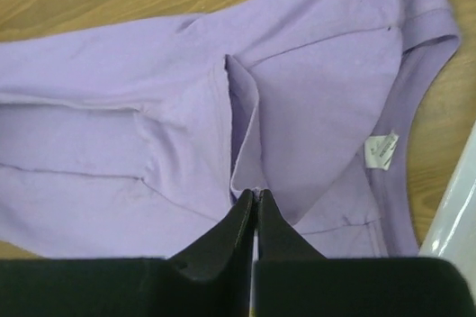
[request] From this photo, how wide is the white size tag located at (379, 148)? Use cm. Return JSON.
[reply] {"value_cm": 2.0}
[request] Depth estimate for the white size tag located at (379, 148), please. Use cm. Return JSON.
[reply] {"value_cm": 25.6}
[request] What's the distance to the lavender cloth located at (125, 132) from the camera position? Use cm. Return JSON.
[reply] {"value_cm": 35.7}
